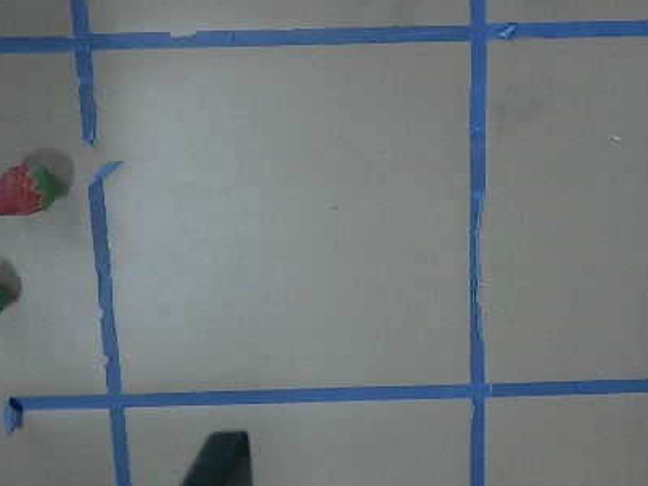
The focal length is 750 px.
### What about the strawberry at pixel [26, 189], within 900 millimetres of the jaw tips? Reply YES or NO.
YES

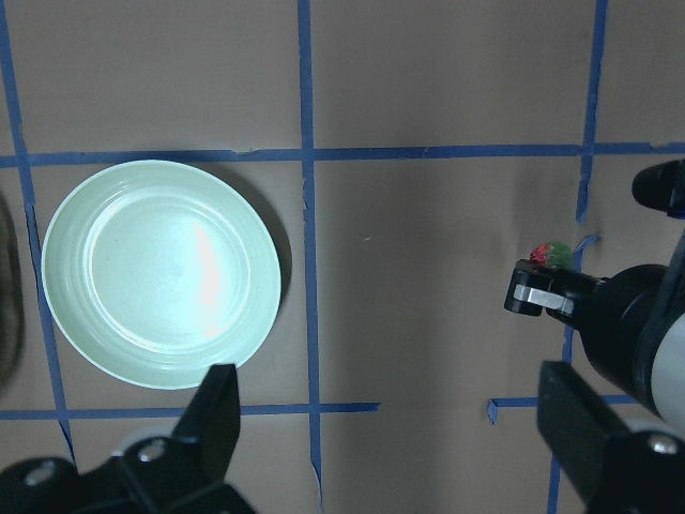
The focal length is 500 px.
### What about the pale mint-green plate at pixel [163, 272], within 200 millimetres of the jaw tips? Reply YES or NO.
NO

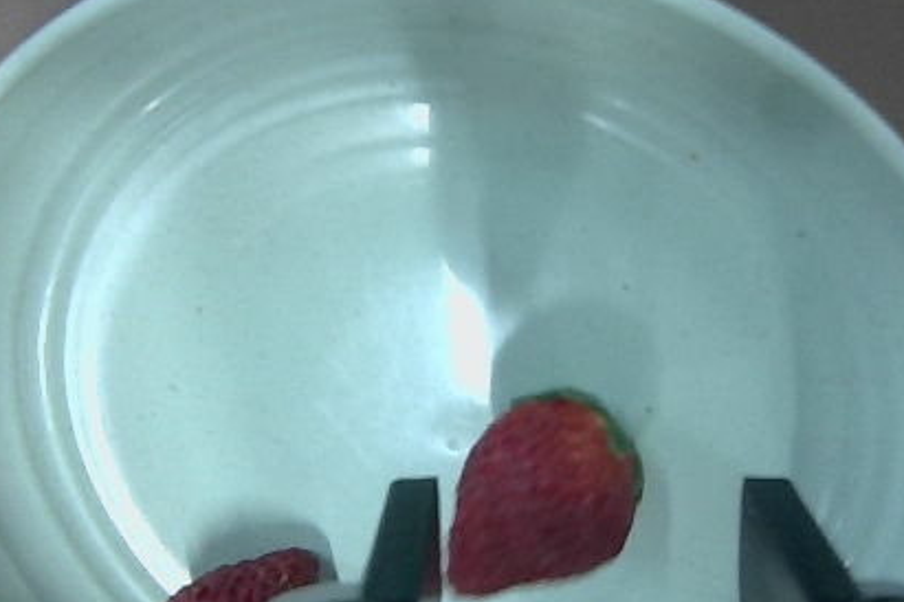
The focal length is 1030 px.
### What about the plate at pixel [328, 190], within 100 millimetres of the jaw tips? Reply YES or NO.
YES

